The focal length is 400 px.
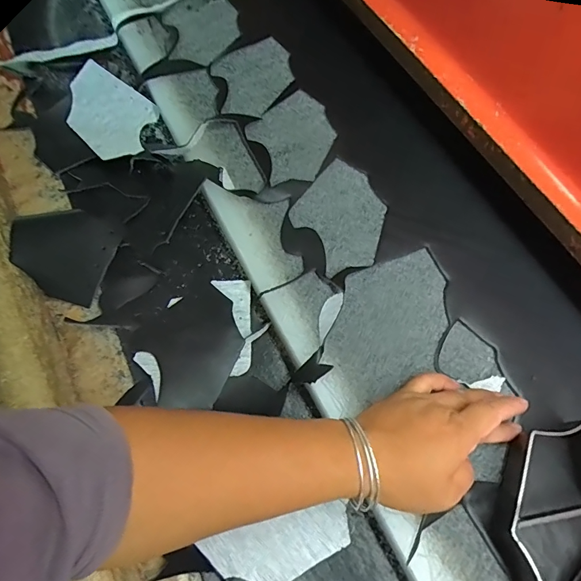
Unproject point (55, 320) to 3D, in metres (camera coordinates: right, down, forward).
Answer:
(-0.226, 0.029, 0.383)

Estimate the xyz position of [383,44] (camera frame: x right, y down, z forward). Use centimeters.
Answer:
(10.8, -28.4, 46.0)

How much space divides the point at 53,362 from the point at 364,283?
0.978 ft

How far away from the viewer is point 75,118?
0.466 metres

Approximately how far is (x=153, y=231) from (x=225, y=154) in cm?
12.1

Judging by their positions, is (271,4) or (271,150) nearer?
(271,150)

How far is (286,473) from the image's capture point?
0.815 ft

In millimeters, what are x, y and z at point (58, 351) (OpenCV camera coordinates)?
(-215, 57, 369)

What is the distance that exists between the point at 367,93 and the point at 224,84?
0.580 ft

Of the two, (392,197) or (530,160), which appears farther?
(392,197)

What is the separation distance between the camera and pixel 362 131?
1.538 feet

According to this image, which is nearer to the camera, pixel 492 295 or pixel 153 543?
pixel 153 543

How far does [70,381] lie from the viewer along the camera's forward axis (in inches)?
14.26

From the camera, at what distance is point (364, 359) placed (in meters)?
0.370

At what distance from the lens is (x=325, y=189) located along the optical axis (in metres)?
0.441

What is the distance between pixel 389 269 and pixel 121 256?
284 mm

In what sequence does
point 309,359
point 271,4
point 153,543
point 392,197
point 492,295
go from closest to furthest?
point 153,543
point 309,359
point 492,295
point 392,197
point 271,4

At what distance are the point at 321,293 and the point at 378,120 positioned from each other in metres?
0.232

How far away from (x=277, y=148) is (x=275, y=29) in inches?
7.58

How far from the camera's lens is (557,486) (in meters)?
0.332

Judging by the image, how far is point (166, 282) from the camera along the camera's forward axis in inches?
16.74

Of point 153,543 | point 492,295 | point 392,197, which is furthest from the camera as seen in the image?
point 392,197

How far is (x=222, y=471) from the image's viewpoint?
233mm
